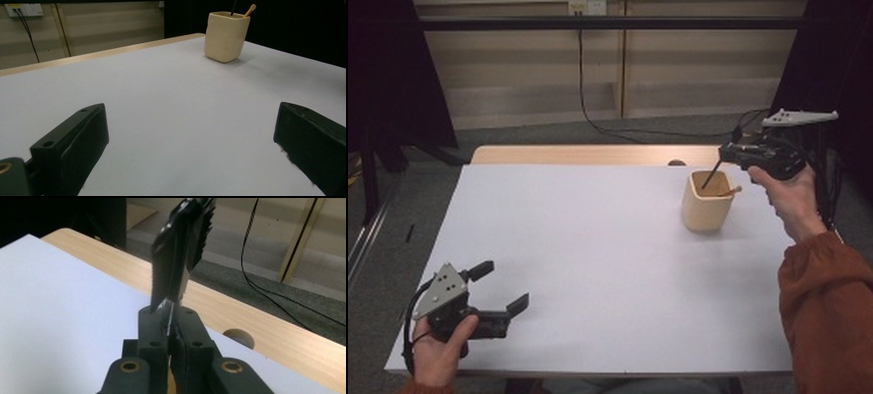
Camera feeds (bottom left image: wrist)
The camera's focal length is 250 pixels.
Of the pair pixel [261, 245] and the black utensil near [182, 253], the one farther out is pixel [261, 245].
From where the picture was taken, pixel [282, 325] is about 16.8 inches away.
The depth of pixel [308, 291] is 59.9 inches.
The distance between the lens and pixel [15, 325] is 14.9 inches.
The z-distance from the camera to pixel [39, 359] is 13.2 inches.
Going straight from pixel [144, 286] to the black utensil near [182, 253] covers 16.2 inches.
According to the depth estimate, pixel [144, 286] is 19.4 inches from the camera.
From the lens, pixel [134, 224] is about 80.5 inches away.
